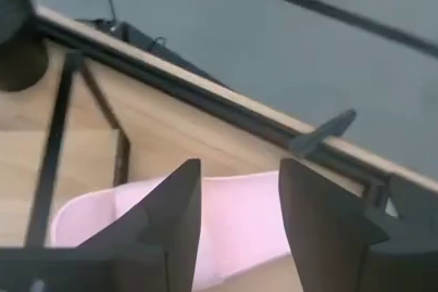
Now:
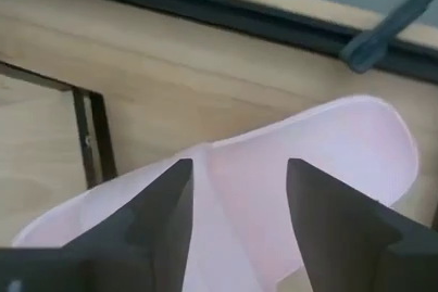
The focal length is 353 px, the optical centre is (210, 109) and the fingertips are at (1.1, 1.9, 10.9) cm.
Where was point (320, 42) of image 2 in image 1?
[276, 136]
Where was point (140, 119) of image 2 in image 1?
[149, 163]
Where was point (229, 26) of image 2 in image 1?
[224, 117]
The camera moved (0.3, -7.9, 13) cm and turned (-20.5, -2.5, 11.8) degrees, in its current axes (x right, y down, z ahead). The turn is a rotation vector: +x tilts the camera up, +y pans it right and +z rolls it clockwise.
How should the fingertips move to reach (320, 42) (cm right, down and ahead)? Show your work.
Match in image 1: (276, 136)
Lens distortion: small
Without the rotation = (276, 136) rotated by (20.5, 2.5, -11.8) degrees = (286, -9)
Shift in y = -9 - 42 = -51 px
Pixels from centre = -9 - 109 = -118 px
Depth = (focal length · move down - pixels from centre · move ahead) / shift = (353 · (-7.9) - (-118) · 13) / (-51) = (-2788.7 - (-1534)) / (-51) = -1254.7 / (-51) = 24.6 cm
Right of the camera = (x - centre x) · depth / focal length = (320 - 210) · 24.6 / 353 = 7.7 cm
Down from the camera = (y - centre y) · depth / focal length = (42 - 109) · 24.6 / 353 = -4.7 cm
Offset = (right, down, depth) - fingertips = (7.7, -4.7, 24.6) - (1.1, 1.9, 10.9) = (6.6, -6.6, 13.7) cm
Would closing now pinch that exact spot? no
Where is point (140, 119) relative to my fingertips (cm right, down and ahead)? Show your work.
Match in image 1: (149, 163)
Lens distortion: small
Without the rotation = (149, 163) rotated by (20.5, 2.5, -11.8) degrees = (164, 46)
Shift in y = 46 - 119 = -73 px
Pixels from centre = 46 - 109 = -63 px
Depth = (focal length · move down - pixels from centre · move ahead) / shift = (353 · (-7.9) - (-63) · 13) / (-73) = (-2788.7 - (-819)) / (-73) = -1969.7 / (-73) = 27.0 cm
Right of the camera = (x - centre x) · depth / focal length = (140 - 210) · 27.0 / 353 = -5.4 cm
Down from the camera = (y - centre y) · depth / focal length = (119 - 109) · 27.0 / 353 = 0.8 cm
Offset = (right, down, depth) - fingertips = (-5.4, 0.8, 27.0) - (1.1, 1.9, 10.9) = (-6.5, -1.1, 16.1) cm
Would closing now pinch that exact spot? no
